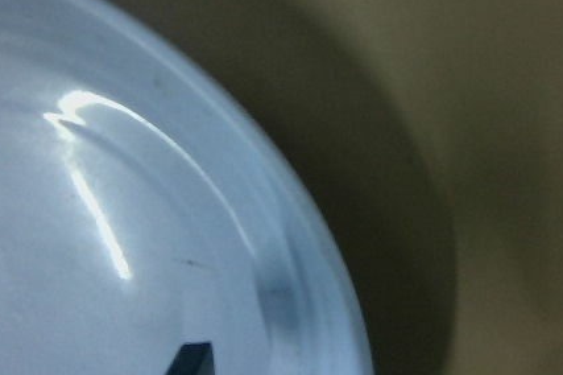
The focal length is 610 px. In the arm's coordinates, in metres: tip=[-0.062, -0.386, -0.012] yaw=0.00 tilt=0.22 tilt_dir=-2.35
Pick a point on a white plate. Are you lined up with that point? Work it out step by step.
White plate: pixel (116, 217)
Where the gripper would land: (397, 353)
Gap right in the image ≈ -0.068 m
Gap up in the image ≈ 0.040 m
Image right, in the arm's axes = (cos(yaw), sin(yaw)) = (cos(0.00), sin(0.00)) = (1.000, 0.000)
Image up, in the arm's axes = (-sin(yaw), cos(yaw)) = (0.000, 1.000)
Move = gap right × image right + gap up × image up = -0.068 × (1.000, 0.000) + 0.040 × (0.000, 1.000) = (-0.068, 0.040) m
New position = tip + move = (-0.062, -0.386) + (-0.068, 0.040) = (-0.130, -0.346) m
Distance to move = √((-0.068)² + 0.040²) = 0.079 m
Lined up (within 0.02 m)? 0.079 ≥ 0.02, so no
